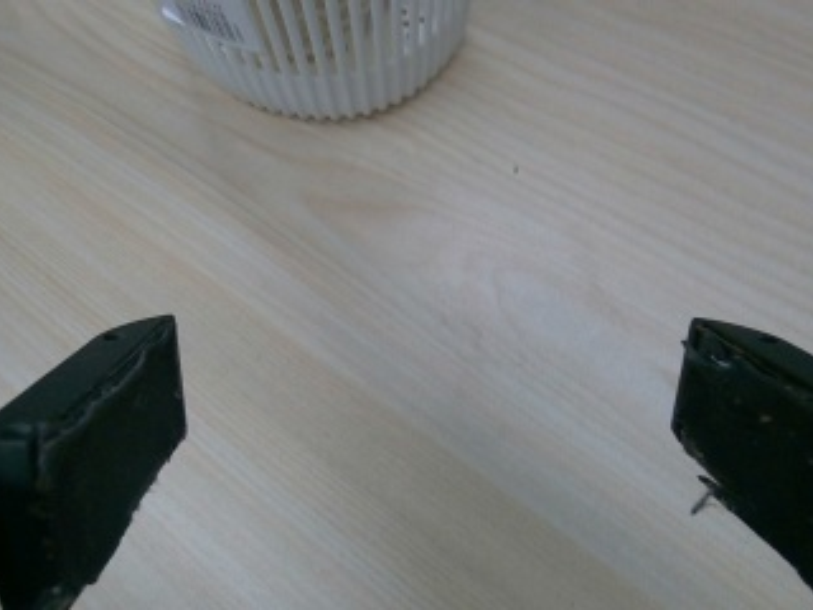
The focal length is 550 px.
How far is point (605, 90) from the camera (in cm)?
25.3
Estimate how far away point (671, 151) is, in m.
0.238
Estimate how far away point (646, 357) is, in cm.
20.5
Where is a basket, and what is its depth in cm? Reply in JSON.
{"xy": [318, 57], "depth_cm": 22.0}
